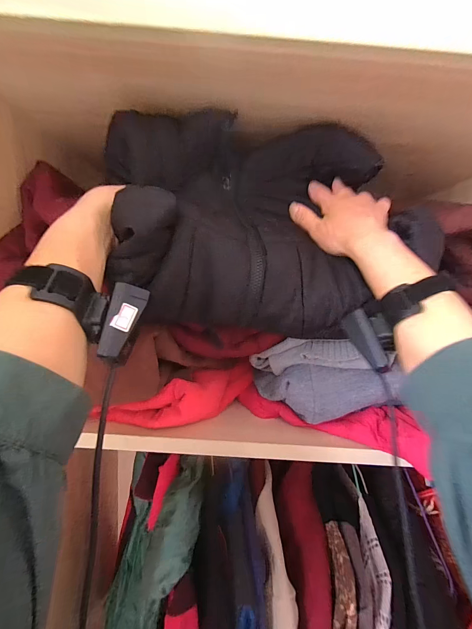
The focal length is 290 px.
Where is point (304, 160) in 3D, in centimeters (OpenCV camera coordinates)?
(9.3, -21.0, 39.8)

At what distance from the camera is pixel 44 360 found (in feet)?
0.637

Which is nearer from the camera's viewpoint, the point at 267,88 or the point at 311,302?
the point at 311,302

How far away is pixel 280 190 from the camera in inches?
16.37

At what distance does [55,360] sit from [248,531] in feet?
1.524

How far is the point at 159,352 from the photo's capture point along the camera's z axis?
14.32 inches

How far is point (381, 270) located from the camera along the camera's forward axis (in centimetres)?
29.6

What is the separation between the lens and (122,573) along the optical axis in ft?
2.436

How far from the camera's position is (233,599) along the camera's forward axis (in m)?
0.464

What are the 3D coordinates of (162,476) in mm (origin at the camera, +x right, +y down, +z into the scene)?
(-143, 316, 561)

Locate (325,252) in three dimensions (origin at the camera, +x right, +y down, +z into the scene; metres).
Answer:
(0.117, -0.081, 0.376)

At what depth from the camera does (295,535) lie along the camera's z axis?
512 millimetres

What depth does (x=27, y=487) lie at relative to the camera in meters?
0.161

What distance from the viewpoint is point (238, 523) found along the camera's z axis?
0.495 metres

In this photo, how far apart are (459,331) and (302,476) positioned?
16.93 inches

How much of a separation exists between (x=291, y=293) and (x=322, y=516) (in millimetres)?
441

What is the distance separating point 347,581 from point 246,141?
65.2 centimetres

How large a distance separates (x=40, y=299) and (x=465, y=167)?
27.92 inches

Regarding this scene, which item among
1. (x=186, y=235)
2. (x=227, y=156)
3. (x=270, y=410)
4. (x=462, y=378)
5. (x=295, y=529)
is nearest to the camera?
(x=462, y=378)

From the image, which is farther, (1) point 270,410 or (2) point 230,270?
(1) point 270,410

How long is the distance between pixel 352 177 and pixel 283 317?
229mm

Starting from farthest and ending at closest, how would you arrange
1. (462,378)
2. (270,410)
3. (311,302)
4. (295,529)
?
1. (295,529)
2. (270,410)
3. (311,302)
4. (462,378)

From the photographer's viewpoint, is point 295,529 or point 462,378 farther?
point 295,529
